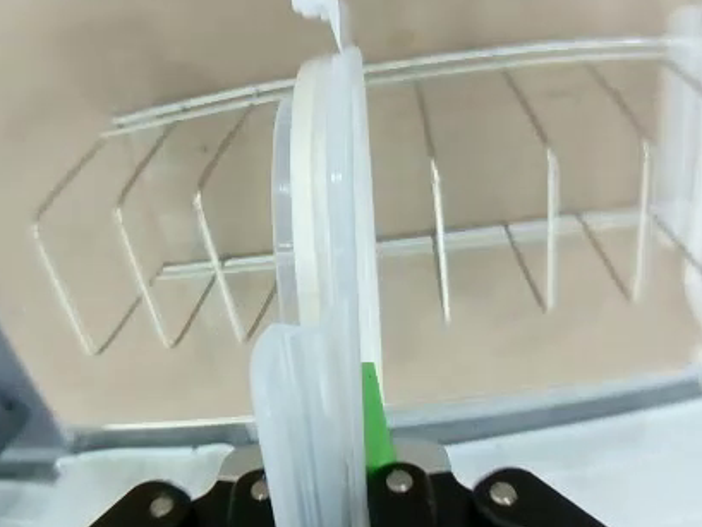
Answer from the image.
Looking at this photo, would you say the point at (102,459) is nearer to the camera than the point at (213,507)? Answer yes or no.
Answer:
No
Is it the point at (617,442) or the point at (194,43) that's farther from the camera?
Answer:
The point at (617,442)
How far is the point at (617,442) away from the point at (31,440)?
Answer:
168.8 cm
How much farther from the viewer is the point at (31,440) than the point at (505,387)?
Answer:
136.1 cm
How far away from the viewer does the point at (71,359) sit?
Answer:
38.3 cm
